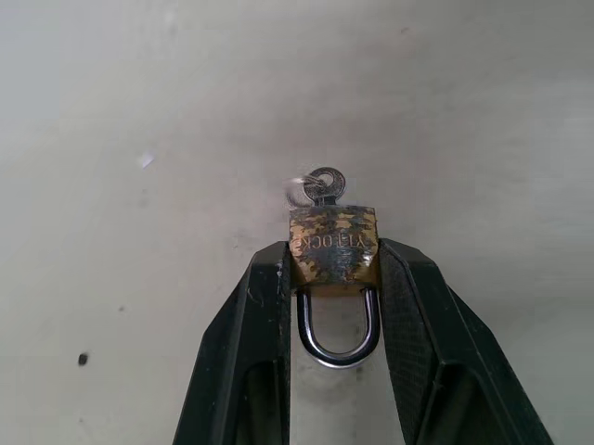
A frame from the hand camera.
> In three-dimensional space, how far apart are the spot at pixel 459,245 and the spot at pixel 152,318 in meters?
They're about 0.093 m apart.
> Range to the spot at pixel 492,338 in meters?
Maybe 0.063 m.
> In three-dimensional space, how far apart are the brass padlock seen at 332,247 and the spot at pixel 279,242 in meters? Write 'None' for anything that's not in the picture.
Estimated: 0.015 m.
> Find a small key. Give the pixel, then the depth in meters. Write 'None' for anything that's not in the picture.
320,184, 0.105 m
